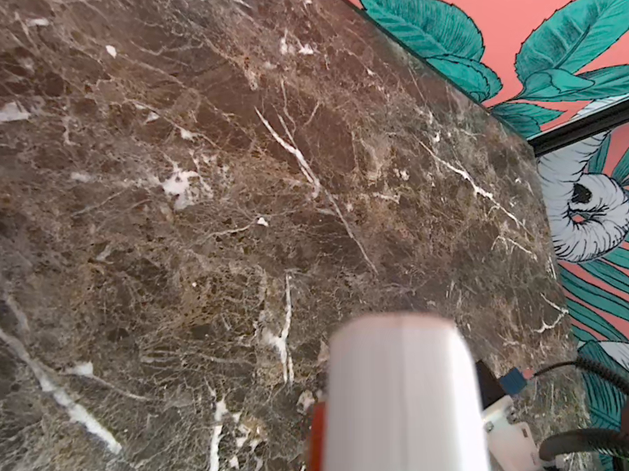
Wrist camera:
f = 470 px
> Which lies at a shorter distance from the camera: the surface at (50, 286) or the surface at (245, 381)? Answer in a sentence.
The surface at (50, 286) sits closer.
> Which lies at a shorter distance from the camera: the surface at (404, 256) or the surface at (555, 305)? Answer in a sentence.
The surface at (404, 256) sits closer.
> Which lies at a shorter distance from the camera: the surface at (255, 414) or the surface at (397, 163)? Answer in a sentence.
The surface at (255, 414) sits closer.
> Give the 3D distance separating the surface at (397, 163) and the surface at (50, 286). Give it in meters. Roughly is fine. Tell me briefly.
Looks like 0.34 m.
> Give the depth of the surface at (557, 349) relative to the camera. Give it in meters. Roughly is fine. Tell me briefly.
Roughly 0.69 m from the viewpoint.
